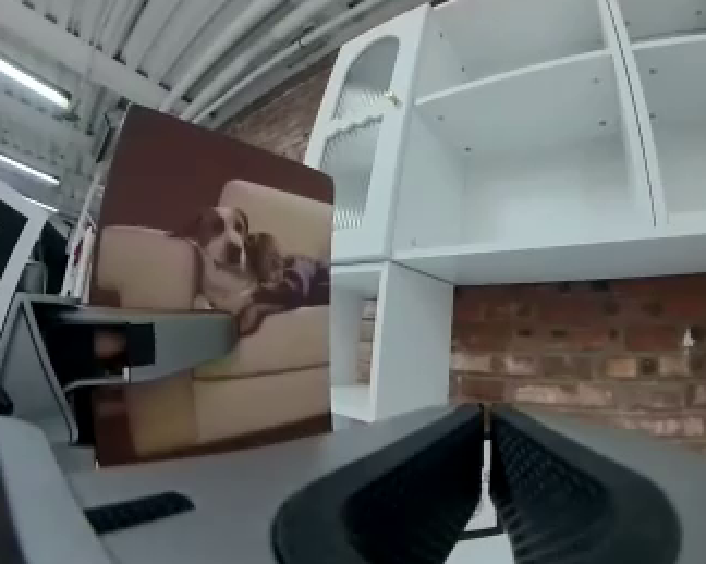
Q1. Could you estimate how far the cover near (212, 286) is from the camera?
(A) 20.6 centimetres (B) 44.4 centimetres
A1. A

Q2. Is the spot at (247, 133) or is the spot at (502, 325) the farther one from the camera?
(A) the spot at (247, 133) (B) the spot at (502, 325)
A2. A

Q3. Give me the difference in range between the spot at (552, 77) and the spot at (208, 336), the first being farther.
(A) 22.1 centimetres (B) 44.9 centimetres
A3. A

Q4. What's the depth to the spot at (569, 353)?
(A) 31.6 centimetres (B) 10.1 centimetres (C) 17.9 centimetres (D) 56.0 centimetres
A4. D

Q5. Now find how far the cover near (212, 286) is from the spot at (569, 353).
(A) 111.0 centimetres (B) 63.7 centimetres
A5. B

